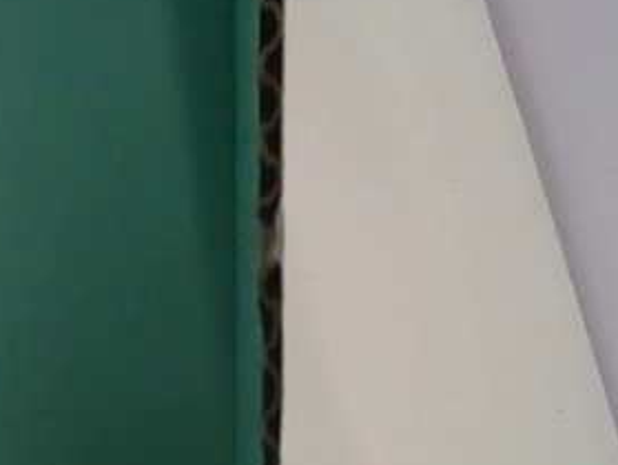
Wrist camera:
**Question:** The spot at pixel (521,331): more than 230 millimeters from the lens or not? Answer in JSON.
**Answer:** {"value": true}

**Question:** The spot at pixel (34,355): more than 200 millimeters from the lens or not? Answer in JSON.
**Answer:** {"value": false}

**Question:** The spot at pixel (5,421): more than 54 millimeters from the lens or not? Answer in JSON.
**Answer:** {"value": true}

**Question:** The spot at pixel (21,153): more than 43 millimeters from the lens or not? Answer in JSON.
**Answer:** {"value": true}

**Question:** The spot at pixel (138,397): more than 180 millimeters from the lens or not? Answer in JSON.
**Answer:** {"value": false}

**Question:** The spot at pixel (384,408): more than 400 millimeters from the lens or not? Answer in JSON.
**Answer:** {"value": false}

